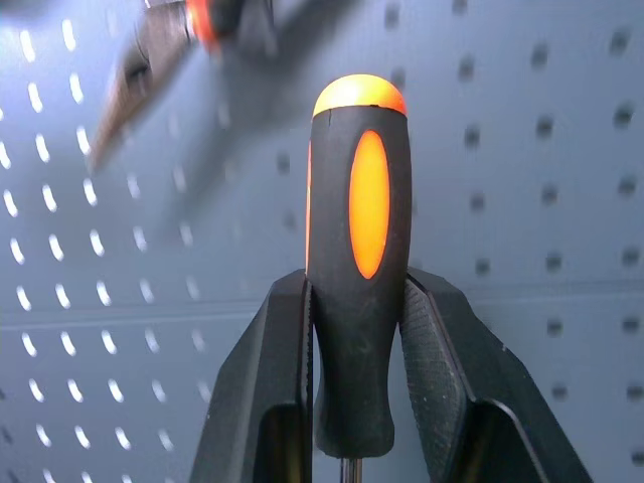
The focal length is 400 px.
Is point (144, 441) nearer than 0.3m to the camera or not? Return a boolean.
true
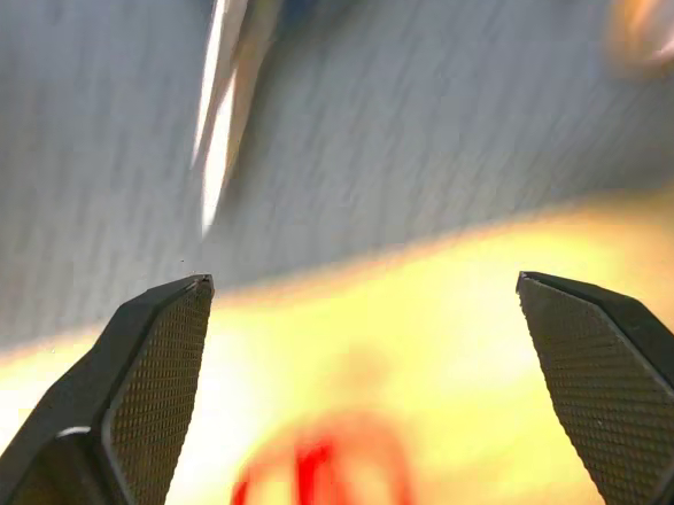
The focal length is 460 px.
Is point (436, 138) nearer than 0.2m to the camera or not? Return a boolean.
false
